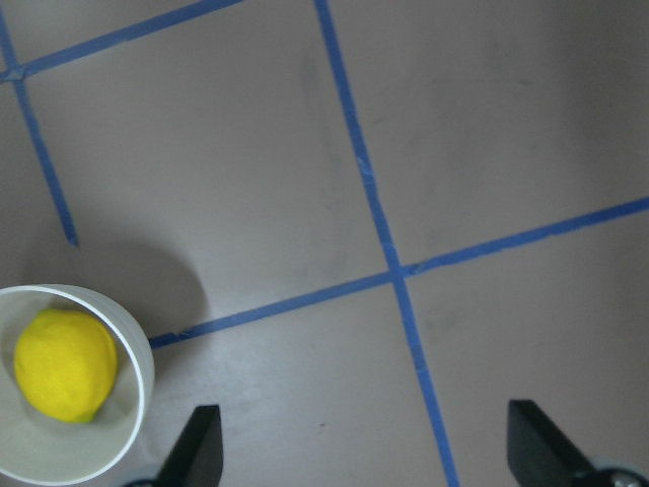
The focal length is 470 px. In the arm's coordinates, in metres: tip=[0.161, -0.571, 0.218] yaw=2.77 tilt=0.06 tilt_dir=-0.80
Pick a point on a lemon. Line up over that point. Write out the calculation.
Lemon: pixel (66, 354)
Where the gripper would land: (357, 290)
Gap right in the picture: about -0.210 m
Gap up in the picture: about -0.034 m
Picture right, in the arm's axes = (cos(yaw), sin(yaw)) = (cos(2.77), sin(2.77)) = (-0.932, 0.363)
Picture up, in the arm's axes = (-sin(yaw), cos(yaw)) = (-0.363, -0.932)
Move = gap right * picture right + gap up * picture up = -0.210 * (-0.932, 0.363) + (-0.034) * (-0.363, -0.932) = (0.208, -0.045) m
Goal = tip + move = (0.161, -0.571) + (0.208, -0.045) = (0.369, -0.616) m
Length of the move = sqrt(0.208^2 + (-0.045)^2) = 0.213 m
Lined up already (within 0.02 m)? 0.213 >= 0.02, so no
